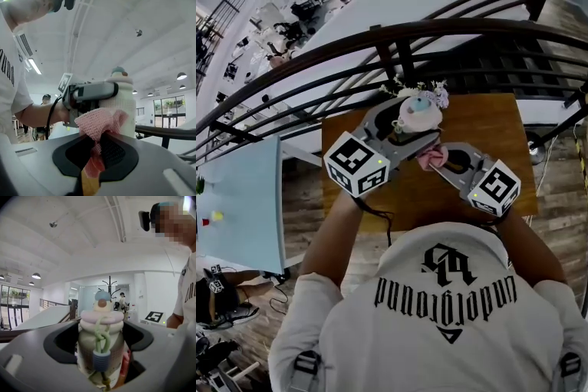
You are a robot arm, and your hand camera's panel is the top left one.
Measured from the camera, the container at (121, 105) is 0.11 meters away.
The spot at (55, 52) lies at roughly 2.23 meters from the camera.
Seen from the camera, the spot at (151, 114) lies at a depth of 5.84 meters.
